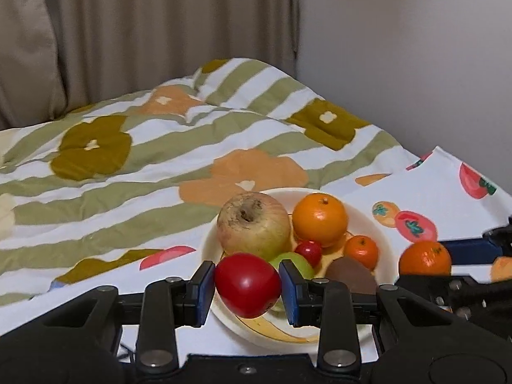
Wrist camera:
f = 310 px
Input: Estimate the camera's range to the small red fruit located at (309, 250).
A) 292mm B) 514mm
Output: A
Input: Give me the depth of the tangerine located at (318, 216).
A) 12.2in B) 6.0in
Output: A
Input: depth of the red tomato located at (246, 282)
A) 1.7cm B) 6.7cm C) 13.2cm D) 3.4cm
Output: C
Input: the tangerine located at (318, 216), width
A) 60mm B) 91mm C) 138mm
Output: A
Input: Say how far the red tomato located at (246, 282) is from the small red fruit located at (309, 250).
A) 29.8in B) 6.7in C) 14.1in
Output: B
